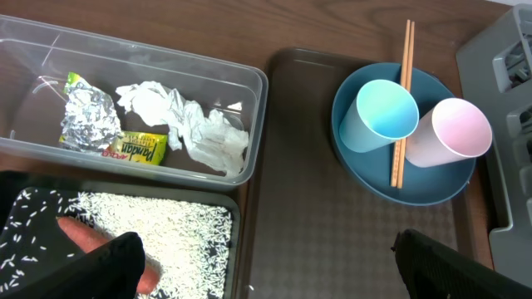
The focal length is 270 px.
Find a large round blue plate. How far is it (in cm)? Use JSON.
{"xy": [433, 183], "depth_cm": 36.0}
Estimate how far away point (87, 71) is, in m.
0.333
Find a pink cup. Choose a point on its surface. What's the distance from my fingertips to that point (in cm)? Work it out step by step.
Where the fingertips would meet: at (265, 245), depth ≈ 9.5 cm
Pink cup: at (464, 128), depth ≈ 34.3 cm
Ahead = object depth - fingertip depth = 34.3 - 9.5 = 24.8 cm
Right of the fingertips ≈ 25.2 cm
Down from the fingertips ≈ -6.1 cm
Total distance = √(ahead² + right² + down²) = √(24.8² + 25.2² + (-6.1)²) = 35.9 cm
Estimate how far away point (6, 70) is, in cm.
34.7
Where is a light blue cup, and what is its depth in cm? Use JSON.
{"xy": [381, 119], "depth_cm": 36.1}
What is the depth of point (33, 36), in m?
0.289
